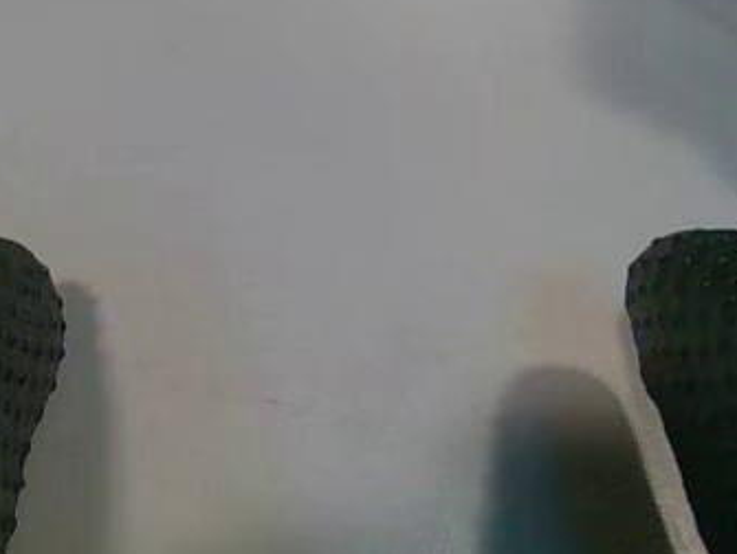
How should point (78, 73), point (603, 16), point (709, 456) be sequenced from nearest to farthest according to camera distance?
point (709, 456) → point (78, 73) → point (603, 16)

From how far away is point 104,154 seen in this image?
120 mm

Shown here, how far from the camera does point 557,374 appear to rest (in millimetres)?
111

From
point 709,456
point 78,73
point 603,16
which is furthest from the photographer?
point 603,16

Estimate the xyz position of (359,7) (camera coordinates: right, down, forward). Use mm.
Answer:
(-2, -47, 153)

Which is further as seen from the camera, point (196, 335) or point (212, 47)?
point (212, 47)

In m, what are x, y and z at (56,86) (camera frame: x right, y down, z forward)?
(-0.047, -0.028, 0.127)

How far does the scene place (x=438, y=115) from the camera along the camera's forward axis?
138mm

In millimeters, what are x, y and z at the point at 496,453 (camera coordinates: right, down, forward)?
(14, 20, 103)

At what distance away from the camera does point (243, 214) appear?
0.388 feet

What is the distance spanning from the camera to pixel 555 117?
0.467ft

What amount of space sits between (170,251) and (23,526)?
3.9 centimetres

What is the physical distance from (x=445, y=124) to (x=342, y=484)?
6.2cm

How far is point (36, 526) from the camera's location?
0.087 metres

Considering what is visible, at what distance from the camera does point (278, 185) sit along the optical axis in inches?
4.83

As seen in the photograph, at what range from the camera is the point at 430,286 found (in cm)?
11.6

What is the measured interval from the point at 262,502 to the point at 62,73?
73 mm

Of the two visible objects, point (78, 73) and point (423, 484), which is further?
point (78, 73)

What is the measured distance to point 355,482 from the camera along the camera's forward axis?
0.098m

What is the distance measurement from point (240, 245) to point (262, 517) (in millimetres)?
36

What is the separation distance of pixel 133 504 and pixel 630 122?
0.097m

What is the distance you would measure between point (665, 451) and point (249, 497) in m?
0.048

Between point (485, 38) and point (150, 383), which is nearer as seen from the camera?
point (150, 383)
